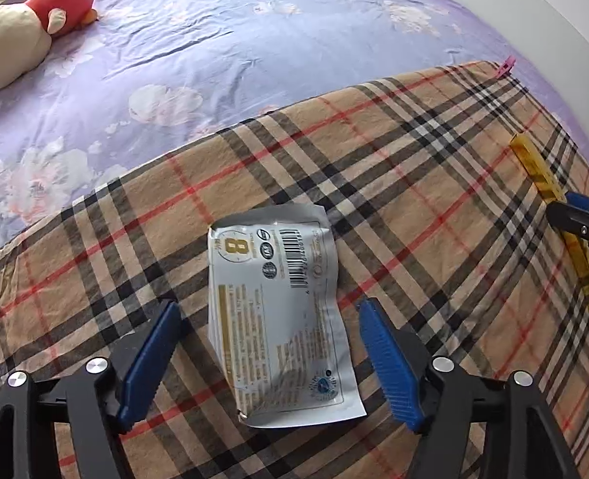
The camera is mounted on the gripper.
Is the point at 297,50 more in the foreground than the white wrapper at 280,321? True or false? -> False.
Does the gap between the lens and the point at 482,204 exceed 20 cm? True or false? -> False.
Can you measure the white wrapper at 280,321 to the point at 297,50? -> About 66.5 cm.
Between the point at 100,432 and the point at 501,241, how far is it? -> About 20.0 cm.
If I drew a straight line from the point at 278,267 to the point at 184,397, how long would it be? -> About 6.8 cm.
the point at 505,241 vs the point at 100,432, which is further away -> The point at 505,241.
Is the point at 278,267 or the point at 501,241 the nearer one? -> The point at 278,267.
What's the camera depth reading for the point at 184,397? -> About 10.6 cm.
